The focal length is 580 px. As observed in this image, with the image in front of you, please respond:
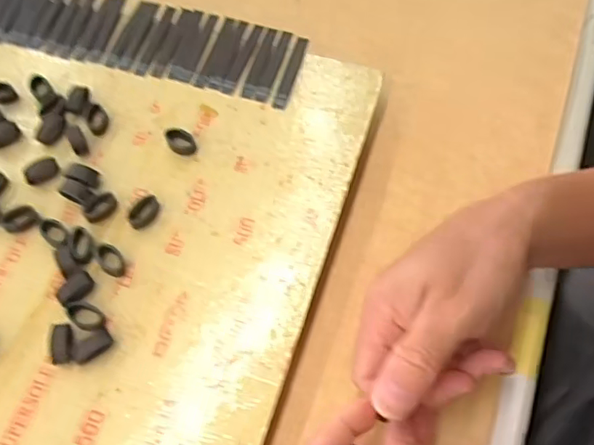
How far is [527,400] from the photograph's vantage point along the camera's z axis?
32.2 centimetres

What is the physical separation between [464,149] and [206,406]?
0.232m

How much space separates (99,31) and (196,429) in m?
0.291

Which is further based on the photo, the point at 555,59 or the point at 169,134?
the point at 555,59

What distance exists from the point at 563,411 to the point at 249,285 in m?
0.267

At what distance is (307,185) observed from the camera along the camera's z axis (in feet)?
1.200

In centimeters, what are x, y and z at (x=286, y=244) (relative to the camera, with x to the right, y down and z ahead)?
(-0.6, 1.3, 34.8)

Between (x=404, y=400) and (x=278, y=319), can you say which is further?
(x=278, y=319)

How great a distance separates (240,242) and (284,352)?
72mm

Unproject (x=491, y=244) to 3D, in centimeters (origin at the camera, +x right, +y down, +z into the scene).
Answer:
(9.2, 1.0, 27.7)

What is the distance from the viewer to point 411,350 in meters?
0.270

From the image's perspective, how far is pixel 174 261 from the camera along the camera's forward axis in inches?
13.65

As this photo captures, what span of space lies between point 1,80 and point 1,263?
0.450 ft

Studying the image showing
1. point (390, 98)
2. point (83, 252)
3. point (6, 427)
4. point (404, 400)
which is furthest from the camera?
point (390, 98)

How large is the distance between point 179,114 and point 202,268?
11.4 centimetres

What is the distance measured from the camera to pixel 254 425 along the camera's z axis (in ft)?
0.998

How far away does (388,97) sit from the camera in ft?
1.382

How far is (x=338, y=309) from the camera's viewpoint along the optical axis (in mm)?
349

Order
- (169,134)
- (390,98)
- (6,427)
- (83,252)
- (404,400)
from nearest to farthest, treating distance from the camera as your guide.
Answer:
(404,400), (6,427), (83,252), (169,134), (390,98)

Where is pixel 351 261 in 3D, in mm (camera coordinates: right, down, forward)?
(34, 24, 364)

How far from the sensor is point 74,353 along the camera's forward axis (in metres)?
0.317

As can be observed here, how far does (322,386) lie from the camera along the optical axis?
0.329 metres

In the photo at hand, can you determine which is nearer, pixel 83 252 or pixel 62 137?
pixel 83 252
